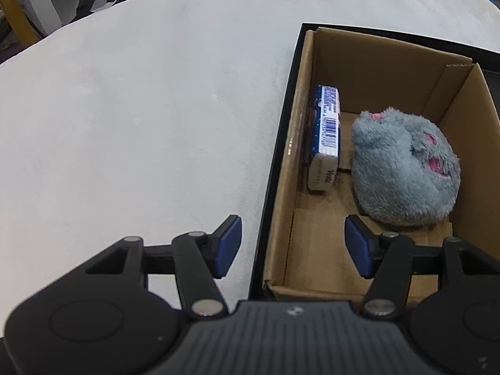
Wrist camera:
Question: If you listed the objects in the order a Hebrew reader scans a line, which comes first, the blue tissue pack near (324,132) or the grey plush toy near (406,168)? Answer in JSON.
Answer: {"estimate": "the grey plush toy"}

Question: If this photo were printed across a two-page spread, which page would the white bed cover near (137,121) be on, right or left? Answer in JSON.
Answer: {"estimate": "left"}

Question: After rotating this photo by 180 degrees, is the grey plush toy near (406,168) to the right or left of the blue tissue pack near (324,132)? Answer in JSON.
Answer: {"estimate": "left"}

